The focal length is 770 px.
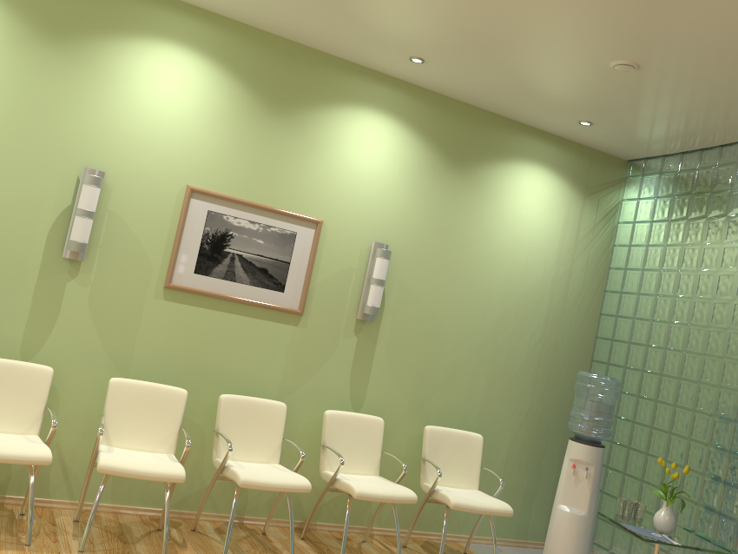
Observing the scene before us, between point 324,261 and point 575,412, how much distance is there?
208cm

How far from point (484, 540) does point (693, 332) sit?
7.50 feet

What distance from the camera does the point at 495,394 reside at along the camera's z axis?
6.20m

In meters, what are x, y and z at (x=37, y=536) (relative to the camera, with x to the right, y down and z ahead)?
(-1.84, 1.44, 4.28)

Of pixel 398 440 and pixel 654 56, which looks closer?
pixel 654 56

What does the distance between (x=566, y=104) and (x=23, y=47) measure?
365 centimetres

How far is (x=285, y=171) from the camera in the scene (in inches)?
211

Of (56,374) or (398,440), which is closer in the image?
(56,374)

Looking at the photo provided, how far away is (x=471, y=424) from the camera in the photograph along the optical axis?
6117 mm

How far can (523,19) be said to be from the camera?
4242 millimetres

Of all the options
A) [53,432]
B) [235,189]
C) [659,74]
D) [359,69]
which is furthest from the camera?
[359,69]

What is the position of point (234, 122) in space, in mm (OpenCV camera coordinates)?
(-913, -1055, 5191)

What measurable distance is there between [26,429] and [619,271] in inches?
184

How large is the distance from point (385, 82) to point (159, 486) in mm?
3246

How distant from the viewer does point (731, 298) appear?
536 centimetres

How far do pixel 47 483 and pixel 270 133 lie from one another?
269 centimetres

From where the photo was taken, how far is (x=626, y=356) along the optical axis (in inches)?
246

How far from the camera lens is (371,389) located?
573cm

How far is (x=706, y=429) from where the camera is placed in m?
5.34

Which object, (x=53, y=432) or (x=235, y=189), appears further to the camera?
(x=235, y=189)

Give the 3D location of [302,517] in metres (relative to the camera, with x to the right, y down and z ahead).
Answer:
(-0.48, 1.71, 5.53)

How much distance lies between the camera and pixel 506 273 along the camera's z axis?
20.4 ft

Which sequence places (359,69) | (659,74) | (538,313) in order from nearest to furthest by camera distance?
(659,74), (359,69), (538,313)
